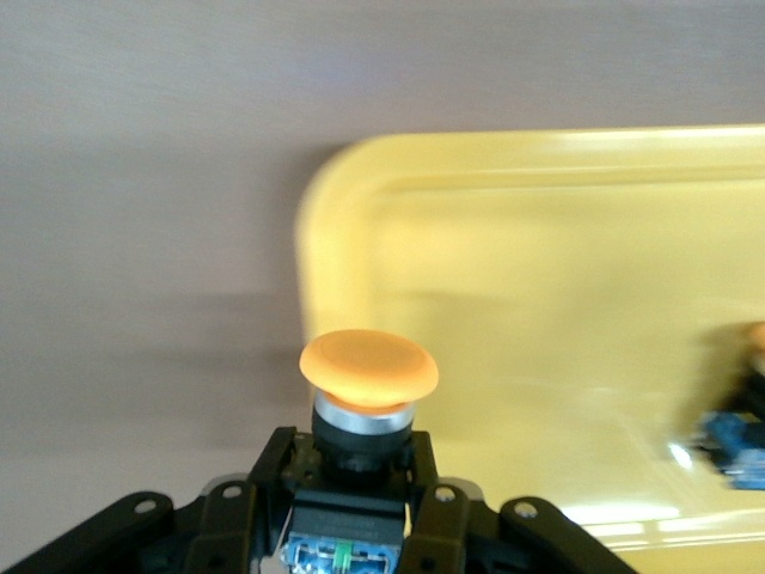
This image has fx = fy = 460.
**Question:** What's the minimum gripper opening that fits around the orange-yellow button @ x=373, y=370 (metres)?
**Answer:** About 0.040m, judging by the image.

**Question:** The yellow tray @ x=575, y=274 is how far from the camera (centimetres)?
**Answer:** Looks like 20.7cm.

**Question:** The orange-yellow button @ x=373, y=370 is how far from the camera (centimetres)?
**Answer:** Roughly 13.1cm from the viewpoint.

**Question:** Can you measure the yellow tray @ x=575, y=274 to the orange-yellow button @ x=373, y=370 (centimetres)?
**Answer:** Roughly 12.1cm.

